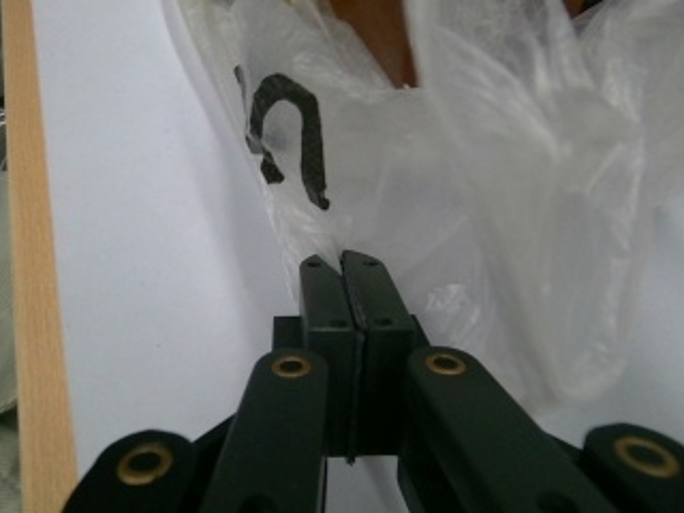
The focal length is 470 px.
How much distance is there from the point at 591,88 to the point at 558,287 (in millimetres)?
65

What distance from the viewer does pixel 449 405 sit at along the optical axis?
0.062 metres

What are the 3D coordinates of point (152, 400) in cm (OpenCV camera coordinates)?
(-4.7, 3.6, 11.1)

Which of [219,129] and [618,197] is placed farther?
[219,129]

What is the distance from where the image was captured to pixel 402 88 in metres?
0.149

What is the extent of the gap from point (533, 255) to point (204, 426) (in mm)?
86

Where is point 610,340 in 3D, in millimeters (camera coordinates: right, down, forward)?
(53, 17, 98)

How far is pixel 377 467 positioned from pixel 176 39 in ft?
0.515

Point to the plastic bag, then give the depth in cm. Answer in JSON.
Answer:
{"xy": [511, 193], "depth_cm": 12.0}

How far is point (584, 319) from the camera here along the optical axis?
0.334 feet

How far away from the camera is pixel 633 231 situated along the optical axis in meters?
0.106

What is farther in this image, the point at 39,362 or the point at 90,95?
the point at 90,95

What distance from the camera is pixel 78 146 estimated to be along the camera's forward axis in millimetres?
147

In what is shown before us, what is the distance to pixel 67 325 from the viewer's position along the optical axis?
0.398ft

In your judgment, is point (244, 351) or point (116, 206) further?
point (116, 206)

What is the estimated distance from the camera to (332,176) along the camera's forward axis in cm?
12.8

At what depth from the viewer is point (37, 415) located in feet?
0.419

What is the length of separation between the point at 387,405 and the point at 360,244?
4.8 cm
